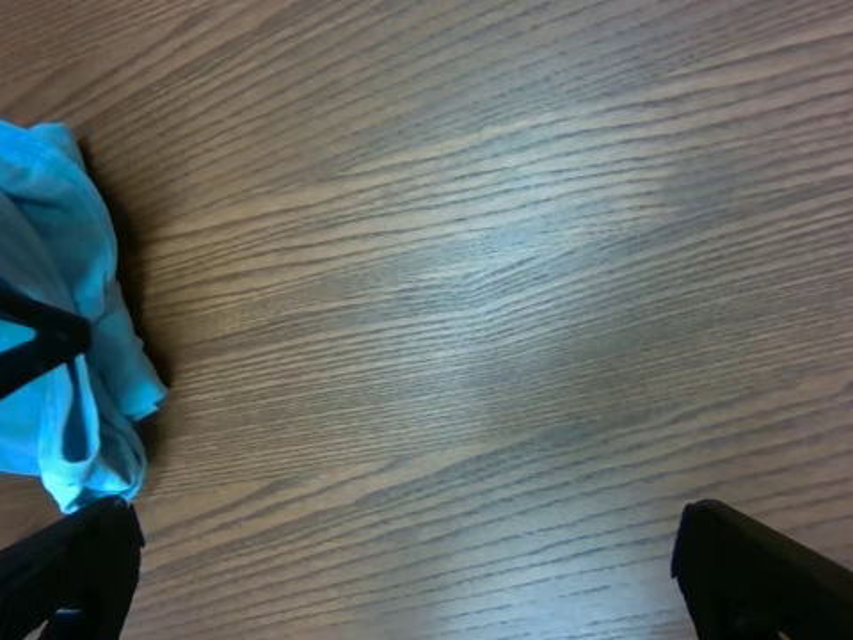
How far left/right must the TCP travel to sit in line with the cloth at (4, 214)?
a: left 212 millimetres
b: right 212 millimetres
a
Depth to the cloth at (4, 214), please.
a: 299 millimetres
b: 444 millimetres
a
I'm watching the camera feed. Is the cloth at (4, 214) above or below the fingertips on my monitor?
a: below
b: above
b
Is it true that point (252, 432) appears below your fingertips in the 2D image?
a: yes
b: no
b
